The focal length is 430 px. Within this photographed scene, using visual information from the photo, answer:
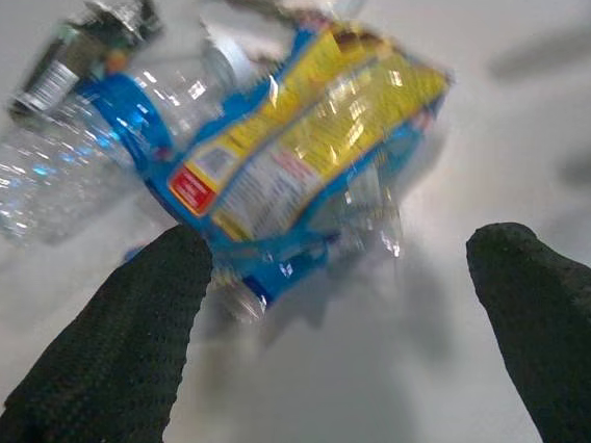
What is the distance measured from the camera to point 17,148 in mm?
192

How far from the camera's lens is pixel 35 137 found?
19.1cm

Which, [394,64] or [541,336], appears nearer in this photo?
[541,336]

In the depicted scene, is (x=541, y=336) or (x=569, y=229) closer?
(x=541, y=336)

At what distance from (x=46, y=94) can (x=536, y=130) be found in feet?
0.863

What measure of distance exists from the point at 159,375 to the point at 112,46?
0.250 m

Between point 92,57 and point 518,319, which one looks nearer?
point 518,319

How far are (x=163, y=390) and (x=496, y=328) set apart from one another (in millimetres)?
68

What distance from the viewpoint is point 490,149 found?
0.205 metres

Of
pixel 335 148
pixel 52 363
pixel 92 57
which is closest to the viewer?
pixel 52 363

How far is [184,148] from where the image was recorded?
214 mm

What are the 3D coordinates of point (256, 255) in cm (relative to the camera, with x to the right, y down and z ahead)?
(-1.6, 1.4, 17.7)

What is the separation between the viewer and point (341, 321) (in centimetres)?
17.8

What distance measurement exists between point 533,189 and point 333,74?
10.8cm

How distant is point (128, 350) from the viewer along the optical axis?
0.214 feet

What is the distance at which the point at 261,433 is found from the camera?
0.164 m

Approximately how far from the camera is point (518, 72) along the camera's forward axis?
22.4 centimetres

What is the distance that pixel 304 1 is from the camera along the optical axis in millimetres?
257

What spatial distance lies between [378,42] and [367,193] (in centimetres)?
8.0

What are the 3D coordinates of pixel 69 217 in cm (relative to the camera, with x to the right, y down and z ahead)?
(-11.5, -0.2, 21.5)

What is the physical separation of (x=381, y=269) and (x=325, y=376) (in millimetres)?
51

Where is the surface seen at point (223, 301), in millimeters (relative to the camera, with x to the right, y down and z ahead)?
(-32, 35, 186)

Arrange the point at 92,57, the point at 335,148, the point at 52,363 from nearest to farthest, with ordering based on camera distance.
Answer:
the point at 52,363 < the point at 335,148 < the point at 92,57
